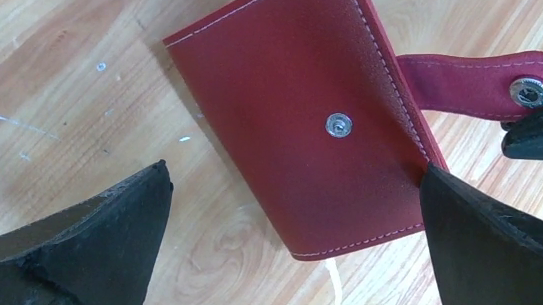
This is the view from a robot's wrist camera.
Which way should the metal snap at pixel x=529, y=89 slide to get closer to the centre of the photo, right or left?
Left
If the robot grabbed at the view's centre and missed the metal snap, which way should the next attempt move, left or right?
Right
